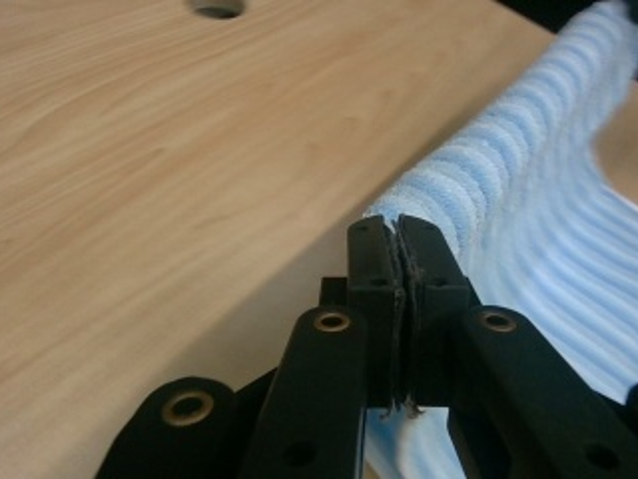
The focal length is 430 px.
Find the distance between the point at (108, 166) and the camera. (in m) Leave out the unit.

0.260

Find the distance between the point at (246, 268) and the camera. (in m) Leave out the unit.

0.234

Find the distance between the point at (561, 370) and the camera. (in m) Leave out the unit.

0.060

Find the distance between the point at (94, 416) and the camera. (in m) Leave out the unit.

0.186

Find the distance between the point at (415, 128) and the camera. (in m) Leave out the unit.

0.316

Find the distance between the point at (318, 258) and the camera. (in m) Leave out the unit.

0.242

